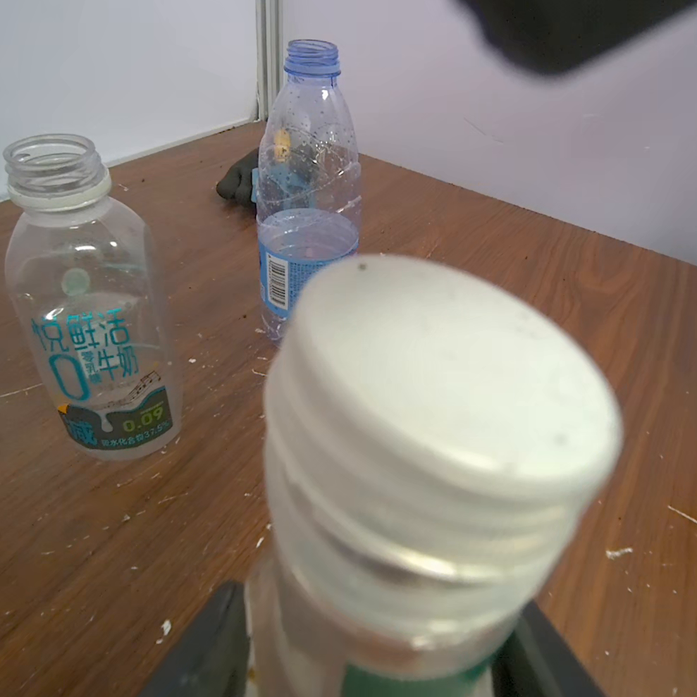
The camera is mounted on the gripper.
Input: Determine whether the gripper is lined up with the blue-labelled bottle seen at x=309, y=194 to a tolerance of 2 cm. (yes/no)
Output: No.
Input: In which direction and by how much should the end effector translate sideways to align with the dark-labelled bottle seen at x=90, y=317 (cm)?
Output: Left by 12.4 cm.
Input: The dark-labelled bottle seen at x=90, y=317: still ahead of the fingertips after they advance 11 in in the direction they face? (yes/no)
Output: No.
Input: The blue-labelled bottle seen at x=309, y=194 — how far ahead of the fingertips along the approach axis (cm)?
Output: 22.8 cm.
